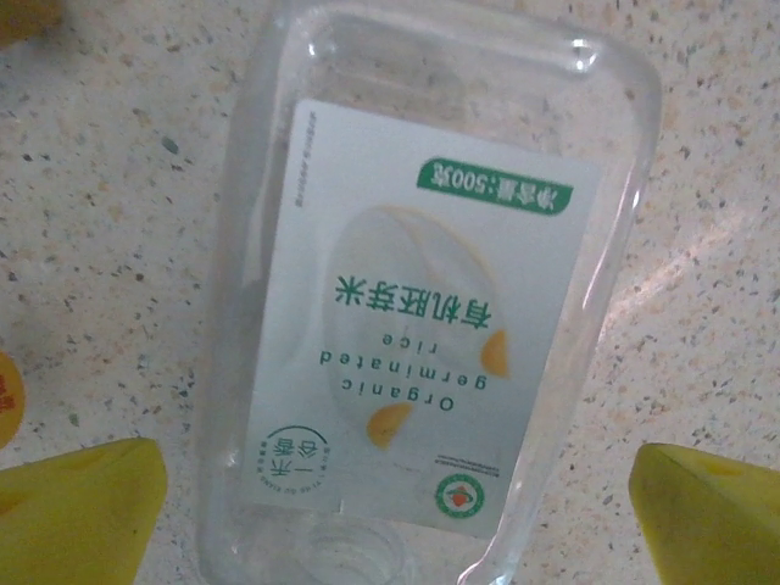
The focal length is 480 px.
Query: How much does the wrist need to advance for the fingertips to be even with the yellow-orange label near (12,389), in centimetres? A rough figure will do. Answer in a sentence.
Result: Along where the gripper points, the separation between its tips and the yellow-orange label near (12,389) is 3 cm.
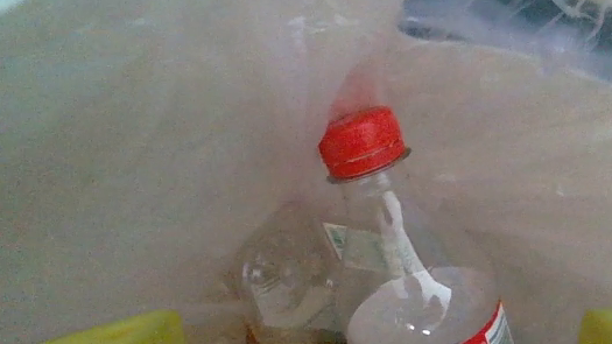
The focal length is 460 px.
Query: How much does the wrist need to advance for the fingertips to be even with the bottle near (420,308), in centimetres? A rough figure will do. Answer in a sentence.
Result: Along where the gripper points, the separation between its tips and the bottle near (420,308) is 5 cm.
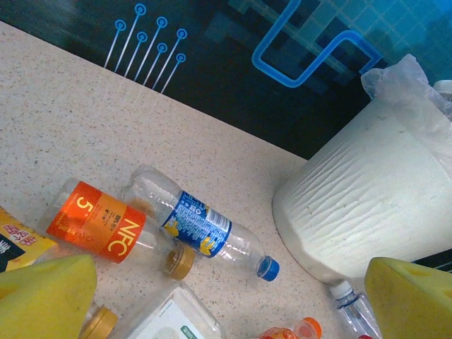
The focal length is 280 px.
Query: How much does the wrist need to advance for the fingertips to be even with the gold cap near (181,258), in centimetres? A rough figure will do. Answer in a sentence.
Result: Along where the gripper points, the separation between its tips and the gold cap near (181,258) is 16 cm.
